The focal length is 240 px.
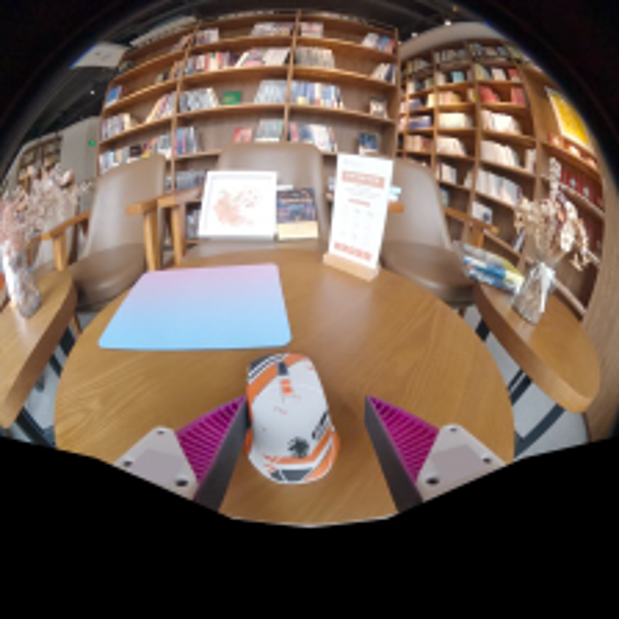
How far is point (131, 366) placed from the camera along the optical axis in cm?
21.0

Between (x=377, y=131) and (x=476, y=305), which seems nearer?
(x=476, y=305)

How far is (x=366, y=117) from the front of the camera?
142.7 centimetres

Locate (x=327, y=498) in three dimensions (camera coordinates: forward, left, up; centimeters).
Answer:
(13.5, -1.3, -13.9)

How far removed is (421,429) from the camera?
10.2 centimetres

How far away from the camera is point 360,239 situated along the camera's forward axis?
0.41 m

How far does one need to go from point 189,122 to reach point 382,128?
168.7 cm

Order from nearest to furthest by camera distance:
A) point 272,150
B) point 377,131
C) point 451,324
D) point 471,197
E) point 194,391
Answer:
point 194,391, point 451,324, point 272,150, point 377,131, point 471,197

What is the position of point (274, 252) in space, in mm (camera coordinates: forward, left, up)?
(483, 71, 114)

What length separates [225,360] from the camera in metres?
0.24

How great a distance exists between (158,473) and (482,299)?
597 mm

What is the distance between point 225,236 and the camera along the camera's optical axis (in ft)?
2.67

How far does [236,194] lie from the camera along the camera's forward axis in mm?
819

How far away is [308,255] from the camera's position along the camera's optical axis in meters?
0.48

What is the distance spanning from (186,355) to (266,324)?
0.340ft

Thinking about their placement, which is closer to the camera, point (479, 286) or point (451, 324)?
point (451, 324)

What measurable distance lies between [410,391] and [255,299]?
0.23m

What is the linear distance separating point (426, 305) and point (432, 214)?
88.8 cm

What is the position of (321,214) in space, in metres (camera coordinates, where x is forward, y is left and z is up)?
(0.893, -0.047, 0.368)

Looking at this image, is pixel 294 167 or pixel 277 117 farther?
pixel 277 117

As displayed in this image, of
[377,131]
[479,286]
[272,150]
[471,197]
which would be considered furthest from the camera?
[471,197]

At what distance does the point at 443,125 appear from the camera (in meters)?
1.85

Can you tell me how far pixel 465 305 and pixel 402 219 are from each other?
1.607 feet
